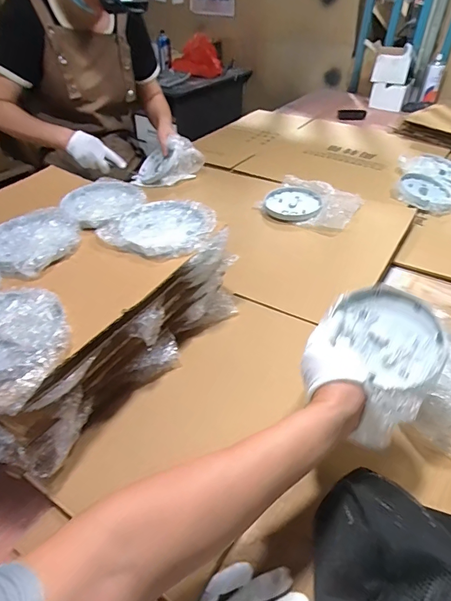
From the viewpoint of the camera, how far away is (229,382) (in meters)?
0.61

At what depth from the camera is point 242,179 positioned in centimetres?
103.6

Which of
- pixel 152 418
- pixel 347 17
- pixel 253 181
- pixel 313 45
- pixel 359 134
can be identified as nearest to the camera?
pixel 152 418

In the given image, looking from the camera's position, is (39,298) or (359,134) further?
(359,134)

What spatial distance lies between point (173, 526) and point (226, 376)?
0.34 m

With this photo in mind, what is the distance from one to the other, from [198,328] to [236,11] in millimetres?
1686

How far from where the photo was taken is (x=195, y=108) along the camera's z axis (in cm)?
175.6

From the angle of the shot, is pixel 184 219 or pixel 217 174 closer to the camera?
pixel 184 219

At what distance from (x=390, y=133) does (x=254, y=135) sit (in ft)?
1.44

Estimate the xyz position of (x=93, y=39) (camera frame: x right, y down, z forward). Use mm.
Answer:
(-318, -630, 929)

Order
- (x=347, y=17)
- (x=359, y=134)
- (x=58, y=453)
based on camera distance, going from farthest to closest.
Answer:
1. (x=347, y=17)
2. (x=359, y=134)
3. (x=58, y=453)

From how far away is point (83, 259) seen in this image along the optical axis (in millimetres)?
576

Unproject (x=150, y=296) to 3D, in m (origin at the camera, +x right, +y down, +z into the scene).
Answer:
(-0.100, -0.005, 0.512)

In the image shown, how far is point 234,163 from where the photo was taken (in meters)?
1.10

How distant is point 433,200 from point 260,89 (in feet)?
4.10

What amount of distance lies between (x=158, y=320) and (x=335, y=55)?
163.6 cm

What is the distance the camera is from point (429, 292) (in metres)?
0.72

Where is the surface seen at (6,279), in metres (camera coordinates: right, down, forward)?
(-0.297, -0.029, 0.521)

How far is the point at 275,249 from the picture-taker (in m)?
0.84

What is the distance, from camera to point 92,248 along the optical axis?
1.919 feet

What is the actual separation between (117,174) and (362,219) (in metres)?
0.67

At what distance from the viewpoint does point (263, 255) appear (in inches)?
33.25

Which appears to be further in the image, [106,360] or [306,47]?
[306,47]
